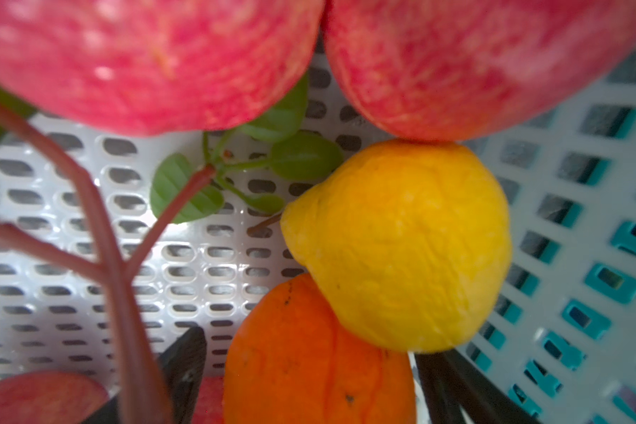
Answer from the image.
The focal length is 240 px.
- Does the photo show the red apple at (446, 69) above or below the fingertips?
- Above.
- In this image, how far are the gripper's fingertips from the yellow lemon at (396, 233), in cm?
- 6.7 cm.
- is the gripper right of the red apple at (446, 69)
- No.
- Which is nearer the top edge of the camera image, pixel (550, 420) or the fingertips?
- The fingertips.
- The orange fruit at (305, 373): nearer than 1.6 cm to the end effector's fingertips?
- No.
